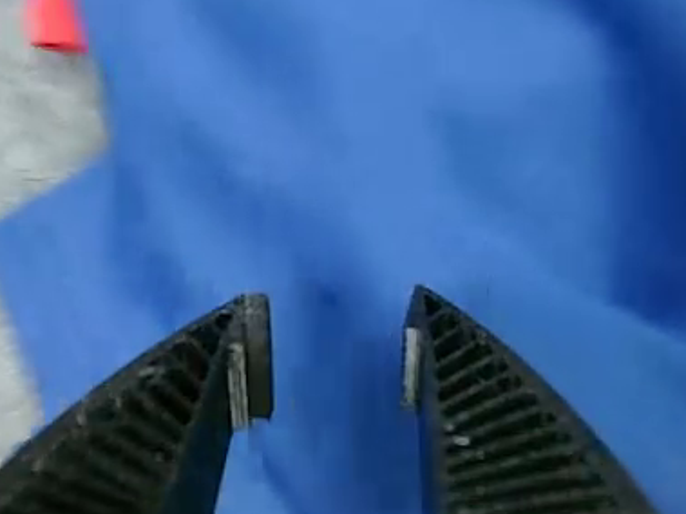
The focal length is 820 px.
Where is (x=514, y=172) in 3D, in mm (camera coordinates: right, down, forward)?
(36, -18, 174)

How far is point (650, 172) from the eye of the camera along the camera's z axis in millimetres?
172

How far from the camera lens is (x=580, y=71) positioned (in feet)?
0.563

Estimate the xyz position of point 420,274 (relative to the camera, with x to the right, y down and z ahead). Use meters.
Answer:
(0.016, 0.003, 0.171)

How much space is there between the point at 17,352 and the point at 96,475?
9.8 centimetres

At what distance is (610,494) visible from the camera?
89 mm

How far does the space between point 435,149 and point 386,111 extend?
0.043 feet

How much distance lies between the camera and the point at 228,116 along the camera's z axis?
171 mm

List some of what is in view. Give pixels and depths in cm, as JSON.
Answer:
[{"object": "blue shirt", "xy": [502, 67], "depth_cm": 17.1}]

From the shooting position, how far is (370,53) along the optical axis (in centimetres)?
17.1

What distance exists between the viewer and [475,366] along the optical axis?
0.359 feet

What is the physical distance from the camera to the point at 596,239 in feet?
0.575

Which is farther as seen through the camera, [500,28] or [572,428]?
[500,28]

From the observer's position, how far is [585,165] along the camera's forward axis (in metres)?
0.174

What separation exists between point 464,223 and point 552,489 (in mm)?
88
